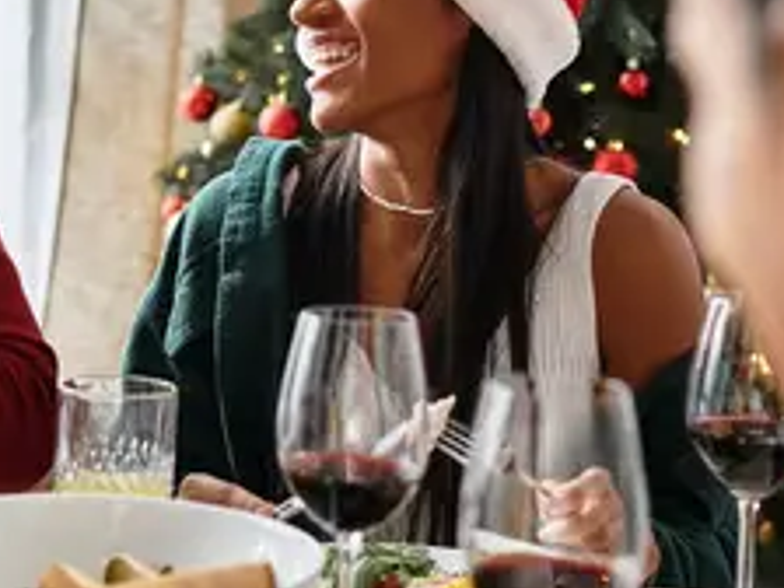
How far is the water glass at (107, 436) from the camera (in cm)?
157.8
